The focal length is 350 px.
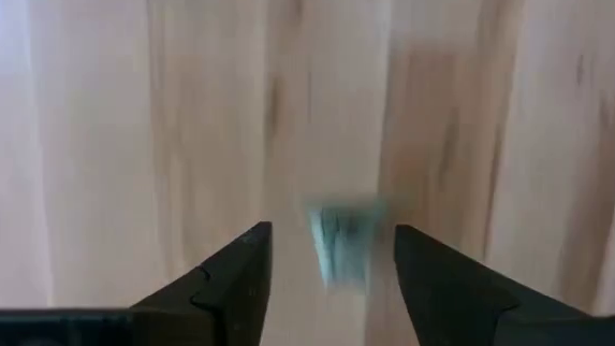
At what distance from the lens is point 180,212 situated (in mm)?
134

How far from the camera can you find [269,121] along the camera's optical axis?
0.415 feet

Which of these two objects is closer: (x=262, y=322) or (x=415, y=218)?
(x=262, y=322)

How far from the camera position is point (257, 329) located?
0.09m

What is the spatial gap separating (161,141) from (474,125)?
0.11 m

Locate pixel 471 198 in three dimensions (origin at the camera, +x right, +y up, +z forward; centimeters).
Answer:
(6.0, -0.9, 12.6)

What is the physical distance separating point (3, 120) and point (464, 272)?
0.546 ft

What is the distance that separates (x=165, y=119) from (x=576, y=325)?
0.13m

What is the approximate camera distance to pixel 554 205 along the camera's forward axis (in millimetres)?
124

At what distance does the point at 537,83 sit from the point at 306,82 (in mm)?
79

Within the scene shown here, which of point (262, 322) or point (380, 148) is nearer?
point (262, 322)

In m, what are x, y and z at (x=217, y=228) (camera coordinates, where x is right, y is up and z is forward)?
(-0.035, -0.021, 0.134)

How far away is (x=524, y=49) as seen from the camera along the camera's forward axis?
0.385ft

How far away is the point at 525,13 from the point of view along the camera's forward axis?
116 mm

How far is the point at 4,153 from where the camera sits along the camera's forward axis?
0.13 meters

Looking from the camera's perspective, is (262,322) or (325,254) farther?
(325,254)

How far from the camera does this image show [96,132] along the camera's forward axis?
131 millimetres

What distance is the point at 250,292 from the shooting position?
0.254 feet

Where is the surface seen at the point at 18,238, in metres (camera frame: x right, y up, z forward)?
(-0.118, -0.027, 0.140)

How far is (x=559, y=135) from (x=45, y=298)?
210 millimetres

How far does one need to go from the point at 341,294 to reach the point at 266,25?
10.3 cm
